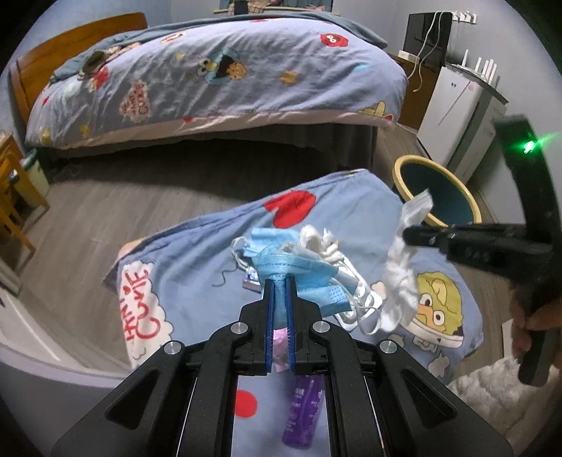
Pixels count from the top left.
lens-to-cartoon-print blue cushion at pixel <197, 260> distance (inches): 11.0
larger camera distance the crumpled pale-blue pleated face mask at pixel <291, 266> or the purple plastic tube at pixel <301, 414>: purple plastic tube
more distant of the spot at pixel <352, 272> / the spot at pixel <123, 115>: spot at pixel <123, 115>
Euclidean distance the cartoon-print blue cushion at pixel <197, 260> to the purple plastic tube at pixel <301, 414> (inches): 9.2
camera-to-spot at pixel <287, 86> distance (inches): 18.0
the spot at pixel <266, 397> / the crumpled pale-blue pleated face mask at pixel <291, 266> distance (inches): 7.0
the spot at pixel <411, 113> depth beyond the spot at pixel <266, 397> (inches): 38.1
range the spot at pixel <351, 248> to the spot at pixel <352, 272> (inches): 1.7
